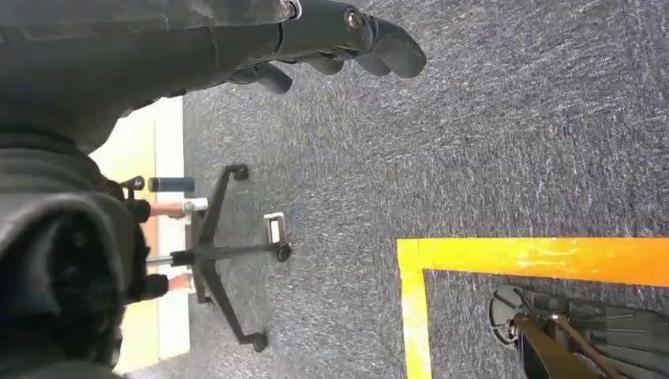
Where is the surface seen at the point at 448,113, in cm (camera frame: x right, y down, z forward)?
(22.0, -15.8, 68.5)

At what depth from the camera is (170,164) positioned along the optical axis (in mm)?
1849

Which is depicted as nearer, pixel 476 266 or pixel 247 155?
pixel 476 266

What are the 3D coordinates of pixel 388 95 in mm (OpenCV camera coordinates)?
(116, -228, 805)

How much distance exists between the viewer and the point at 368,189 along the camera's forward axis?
0.84 metres

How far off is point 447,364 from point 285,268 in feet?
1.94

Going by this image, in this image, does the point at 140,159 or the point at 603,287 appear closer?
the point at 603,287

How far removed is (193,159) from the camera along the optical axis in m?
1.75

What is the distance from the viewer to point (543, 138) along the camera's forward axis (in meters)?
0.55

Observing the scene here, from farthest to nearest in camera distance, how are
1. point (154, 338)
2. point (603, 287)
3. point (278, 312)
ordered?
point (154, 338)
point (278, 312)
point (603, 287)

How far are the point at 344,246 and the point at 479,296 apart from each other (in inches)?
14.83

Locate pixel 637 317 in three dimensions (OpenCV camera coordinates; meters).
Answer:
(0.397, 0.168, 0.445)

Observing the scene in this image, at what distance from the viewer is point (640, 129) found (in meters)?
0.46

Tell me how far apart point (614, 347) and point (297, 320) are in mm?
802

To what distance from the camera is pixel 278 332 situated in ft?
3.69

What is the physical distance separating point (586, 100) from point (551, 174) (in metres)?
0.12

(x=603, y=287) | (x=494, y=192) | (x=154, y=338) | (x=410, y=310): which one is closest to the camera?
(x=603, y=287)

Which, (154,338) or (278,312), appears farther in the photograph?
(154,338)

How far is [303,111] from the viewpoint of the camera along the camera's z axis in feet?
3.47

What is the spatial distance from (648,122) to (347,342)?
760mm

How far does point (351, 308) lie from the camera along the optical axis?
87.5 centimetres

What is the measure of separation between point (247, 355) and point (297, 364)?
328 millimetres

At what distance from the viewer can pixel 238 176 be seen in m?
1.38
